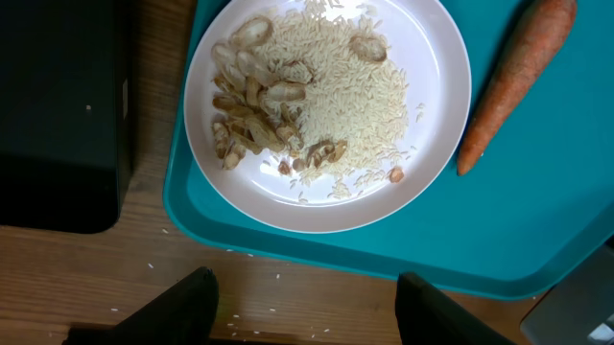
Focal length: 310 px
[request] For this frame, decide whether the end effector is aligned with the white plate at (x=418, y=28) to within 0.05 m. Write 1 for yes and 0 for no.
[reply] 0
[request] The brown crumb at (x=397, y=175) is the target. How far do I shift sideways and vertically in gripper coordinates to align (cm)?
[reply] 7.2 cm to the right / 3.9 cm down.
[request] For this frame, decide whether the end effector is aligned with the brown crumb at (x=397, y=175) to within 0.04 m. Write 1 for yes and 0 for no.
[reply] 0
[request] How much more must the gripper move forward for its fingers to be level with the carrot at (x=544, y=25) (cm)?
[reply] 13.0 cm.
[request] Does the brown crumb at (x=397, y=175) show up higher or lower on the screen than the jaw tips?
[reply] Higher.
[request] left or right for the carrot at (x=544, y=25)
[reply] Right.
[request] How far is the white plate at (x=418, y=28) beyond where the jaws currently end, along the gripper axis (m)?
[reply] 0.142 m.
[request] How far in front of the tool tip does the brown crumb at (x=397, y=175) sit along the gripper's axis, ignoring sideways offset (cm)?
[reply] 15.2 cm.
